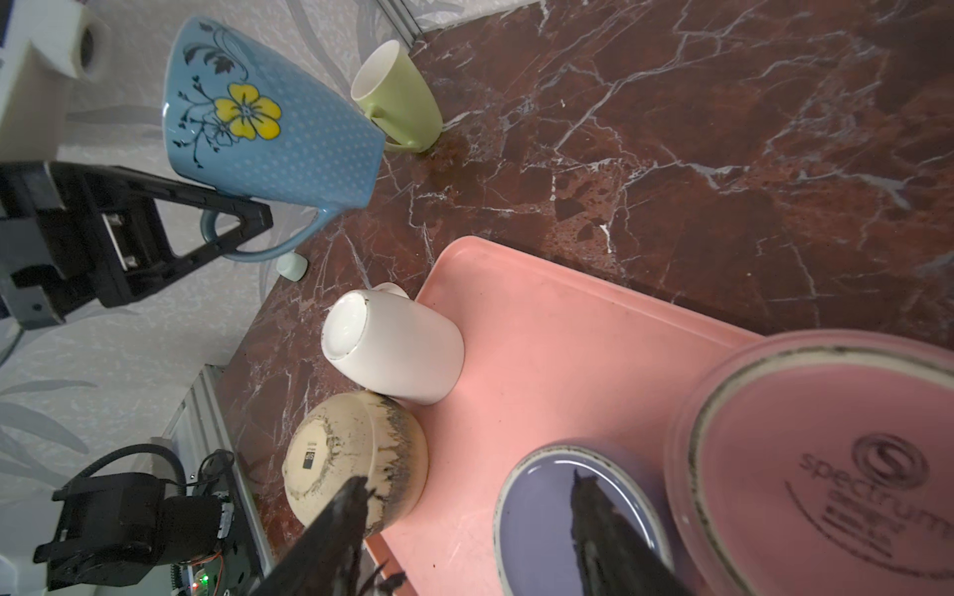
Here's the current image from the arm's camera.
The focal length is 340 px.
<question>In the camera image, which side of the hand is the lavender mug @ (536, 510) on: right or left?
1. right
2. left</question>
<answer>1.</answer>
<question>Is the claw hovering to the left of the pink mug @ (826, 464)?
1. No
2. Yes</question>
<answer>2.</answer>
<question>Need to move the gripper toward the yellow flower @ (247, 111) — which way sideways should it go?
1. right
2. left</question>
<answer>2.</answer>
<question>To end up at the pink mug @ (826, 464), does the yellow flower @ (247, 111) have to move farther from the camera or closer to it?
1. farther
2. closer</question>
<answer>2.</answer>
<question>For the pink mug @ (826, 464) to reach the lavender mug @ (536, 510), which depth direction relative to the camera is needed: farther or closer?
1. closer
2. farther</question>
<answer>2.</answer>
